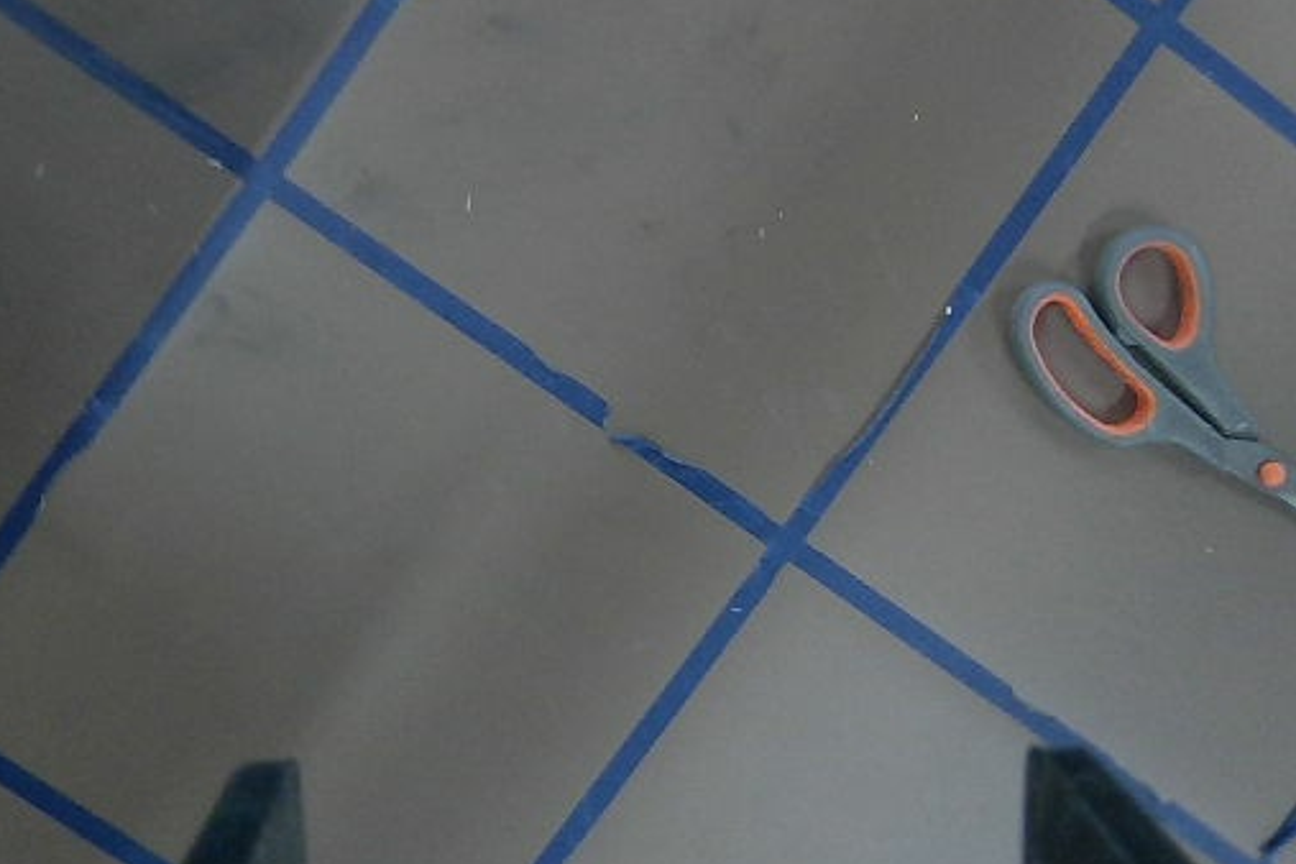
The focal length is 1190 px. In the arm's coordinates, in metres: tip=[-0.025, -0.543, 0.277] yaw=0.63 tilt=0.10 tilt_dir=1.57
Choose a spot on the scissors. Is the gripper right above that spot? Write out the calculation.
Scissors: pixel (1161, 392)
Spot straight below the gripper: (565, 486)
Error right in the picture ≈ 0.224 m
Error up in the picture ≈ 0.029 m
Picture right, in the arm's axes = (cos(yaw), sin(yaw)) = (cos(0.63), sin(0.63)) = (0.808, 0.589)
Picture up, in the arm's axes = (-sin(yaw), cos(yaw)) = (-0.589, 0.808)
Move = error right × picture right + error up × picture up = 0.224 × (0.808, 0.589) + 0.029 × (-0.589, 0.808) = (0.164, 0.155) m
New position = tip + move = (-0.025, -0.543) + (0.164, 0.155) = (0.139, -0.388) m
Distance to move = √(0.164² + 0.155²) = 0.226 m
Lined up (within 0.02 m)? 0.226 ≥ 0.02, so no
